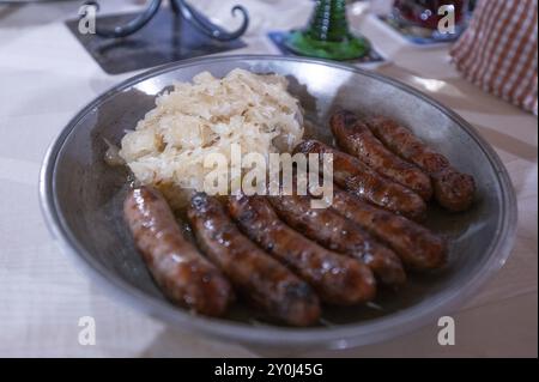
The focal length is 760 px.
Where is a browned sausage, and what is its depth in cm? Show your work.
Pixel: (303, 254)
Edges: (229, 201), (369, 299)
Apparent size = √((369 − 229)² + (299 − 201)²) = 171 px
Actual size ≈ 7.9 cm
Distance from the camera = focal length × actual size / apparent size = 760 × 7.9 / 171 = 35.1 cm
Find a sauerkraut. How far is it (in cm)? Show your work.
Pixel: (211, 127)
Edges: (125, 158), (295, 98)
Apparent size = √((295 − 125)² + (158 − 98)²) = 180 px
Actual size ≈ 10.4 cm
Distance from the camera = focal length × actual size / apparent size = 760 × 10.4 / 180 = 43.9 cm
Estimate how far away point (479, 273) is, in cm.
34.2
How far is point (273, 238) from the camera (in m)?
0.36
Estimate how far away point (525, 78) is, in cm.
54.9
